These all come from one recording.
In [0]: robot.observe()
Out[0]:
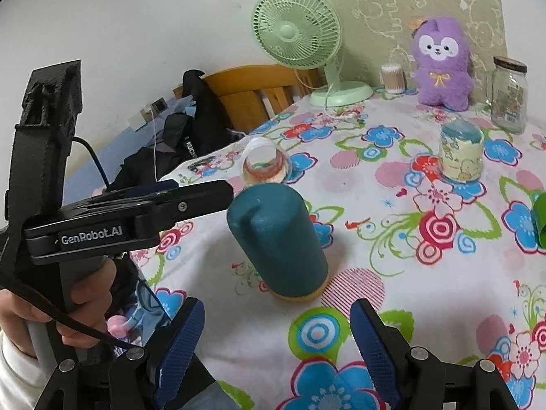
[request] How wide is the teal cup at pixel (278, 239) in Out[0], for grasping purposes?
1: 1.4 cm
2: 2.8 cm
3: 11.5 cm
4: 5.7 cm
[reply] 4
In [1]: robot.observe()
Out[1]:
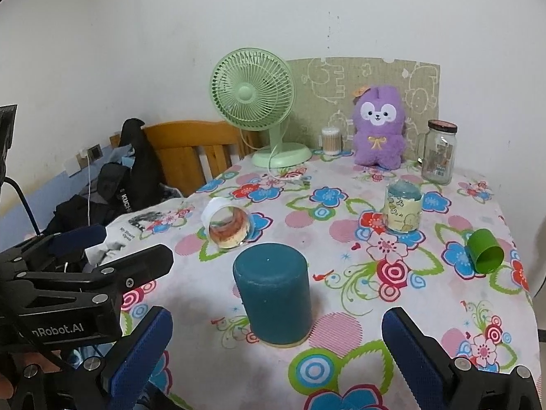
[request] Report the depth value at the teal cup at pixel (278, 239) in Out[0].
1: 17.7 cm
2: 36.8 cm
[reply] 1
